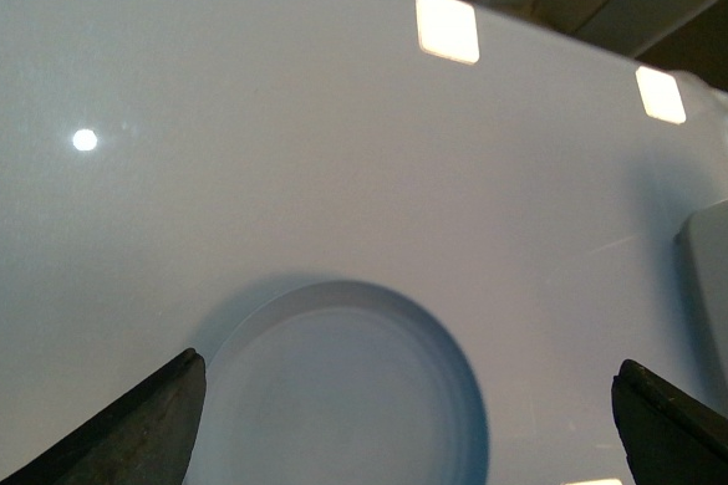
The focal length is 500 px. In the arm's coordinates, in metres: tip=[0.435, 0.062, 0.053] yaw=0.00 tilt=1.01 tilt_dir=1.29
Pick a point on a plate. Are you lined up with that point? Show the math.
Plate: pixel (339, 423)
Going straight down, the gripper lands at: (215, 445)
Offset right in the picture ≈ 0.076 m
Offset up in the picture ≈ 0.018 m
Picture right, in the arm's axes = (cos(yaw), sin(yaw)) = (cos(0.00), sin(0.00)) = (1.000, 0.000)
Picture up, in the arm's axes = (-sin(yaw), cos(yaw)) = (0.000, 1.000)
Move = offset right * picture right + offset up * picture up = 0.076 * (1.000, 0.000) + 0.018 * (0.000, 1.000) = (0.076, 0.018) m
Target = tip + move = (0.435, 0.062) + (0.076, 0.018) = (0.511, 0.080) m
Distance to move = sqrt(0.076^2 + 0.018^2) = 0.078 m
Lined up (within 0.02 m)? 0.078 >= 0.02, so no
